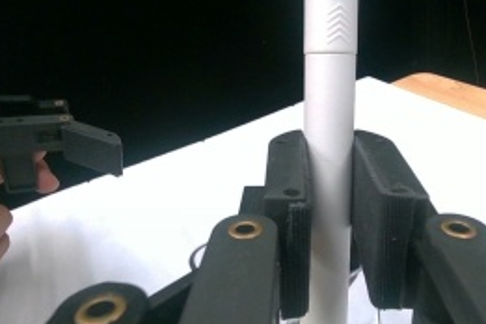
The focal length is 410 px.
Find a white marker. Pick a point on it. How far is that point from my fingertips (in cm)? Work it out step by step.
Where the fingertips would meet: at (316, 170), depth ~ 11.2 cm
White marker: at (336, 49), depth ~ 9.5 cm
Ahead = object depth - fingertip depth = 9.5 - 11.2 = -1.7 cm
Right of the fingertips ~ 0.3 cm
Down from the fingertips ~ -3.0 cm
Total distance = sqrt(ahead**2 + right**2 + down**2) = sqrt((-1.7)**2 + 0.3**2 + (-3.0)**2) = 3.5 cm
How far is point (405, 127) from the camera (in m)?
0.430
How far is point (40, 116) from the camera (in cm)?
24.2
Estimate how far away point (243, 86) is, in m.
0.873
